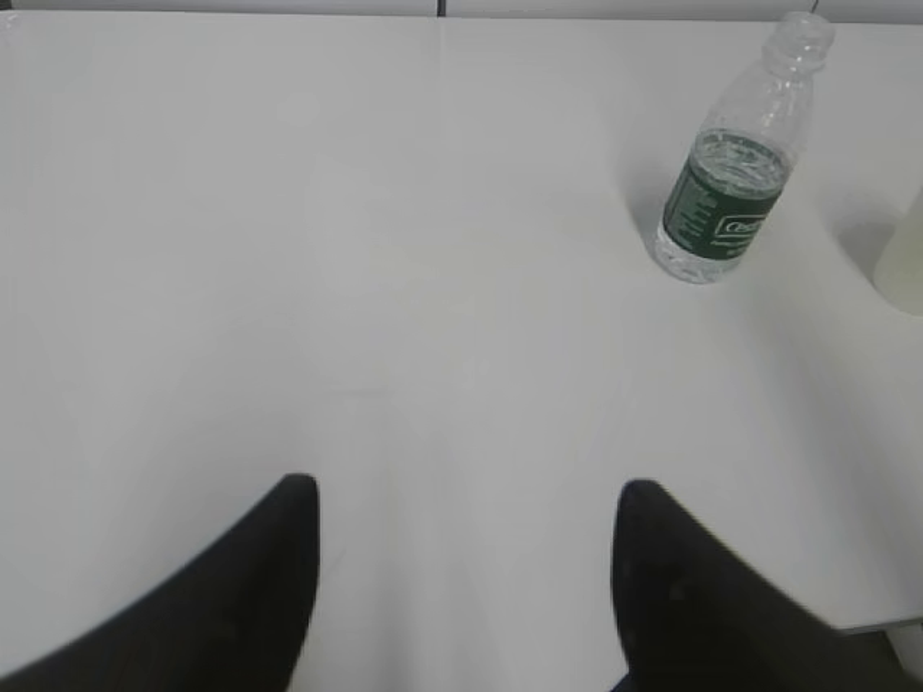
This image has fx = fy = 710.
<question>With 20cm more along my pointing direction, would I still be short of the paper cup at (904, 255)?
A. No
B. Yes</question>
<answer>B.</answer>
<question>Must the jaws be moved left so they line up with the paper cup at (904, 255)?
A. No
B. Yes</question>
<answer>A.</answer>
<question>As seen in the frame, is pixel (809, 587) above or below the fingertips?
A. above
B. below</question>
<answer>B.</answer>
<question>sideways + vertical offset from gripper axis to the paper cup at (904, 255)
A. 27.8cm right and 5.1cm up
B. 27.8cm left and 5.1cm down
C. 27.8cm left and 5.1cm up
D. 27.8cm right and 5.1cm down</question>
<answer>D.</answer>
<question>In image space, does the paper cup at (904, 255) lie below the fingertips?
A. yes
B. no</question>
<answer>B.</answer>
